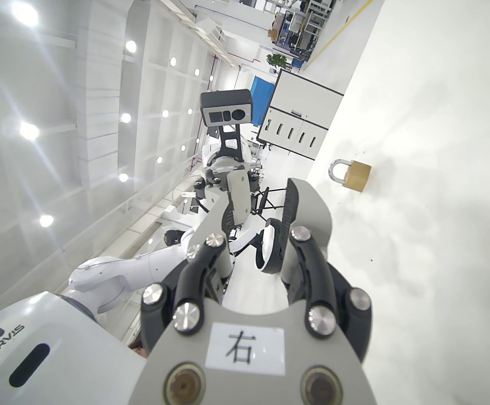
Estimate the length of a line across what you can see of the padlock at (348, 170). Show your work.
Real span: about 4.1 cm
Edge pixels: (344, 186), (352, 160)
Span in pixels = sqrt((352 - 344)^2 + (186 - 160)^2) = 27 px
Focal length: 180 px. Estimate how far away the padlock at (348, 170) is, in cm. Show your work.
Depth = focal length * real span / span in pixels = 180 * 4.1 / 27 = 27.3 cm
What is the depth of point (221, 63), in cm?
597.4
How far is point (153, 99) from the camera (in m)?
4.278
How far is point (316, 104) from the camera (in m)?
1.776
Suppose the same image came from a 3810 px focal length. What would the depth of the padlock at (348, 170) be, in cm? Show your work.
Depth = focal length * real span / span in pixels = 3810 * 4.1 / 27 = 578.6 cm
